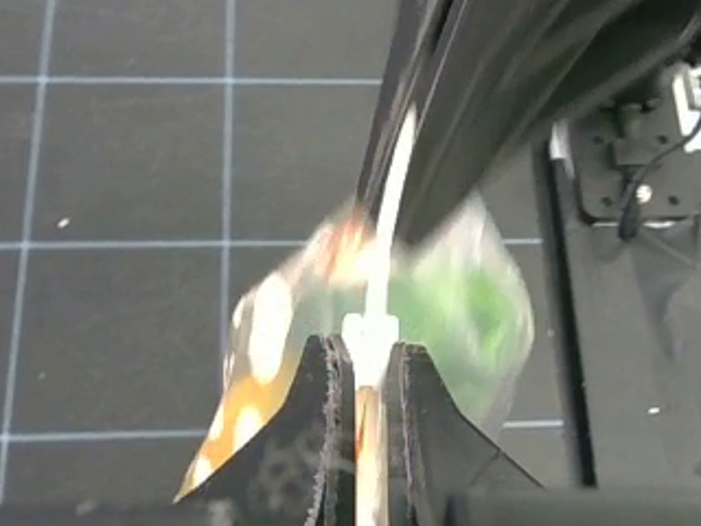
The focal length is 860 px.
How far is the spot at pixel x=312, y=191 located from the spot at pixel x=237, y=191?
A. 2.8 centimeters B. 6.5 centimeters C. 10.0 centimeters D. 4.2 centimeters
D
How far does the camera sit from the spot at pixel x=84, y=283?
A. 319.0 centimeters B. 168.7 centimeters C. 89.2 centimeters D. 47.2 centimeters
D
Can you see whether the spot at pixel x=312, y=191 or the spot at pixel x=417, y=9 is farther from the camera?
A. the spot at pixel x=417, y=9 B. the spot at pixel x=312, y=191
B
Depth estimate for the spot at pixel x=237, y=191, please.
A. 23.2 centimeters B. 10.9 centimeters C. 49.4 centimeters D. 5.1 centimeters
C
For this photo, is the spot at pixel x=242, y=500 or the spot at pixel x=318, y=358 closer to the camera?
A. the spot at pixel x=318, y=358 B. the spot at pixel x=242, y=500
B
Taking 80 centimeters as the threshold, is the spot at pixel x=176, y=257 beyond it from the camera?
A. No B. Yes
A
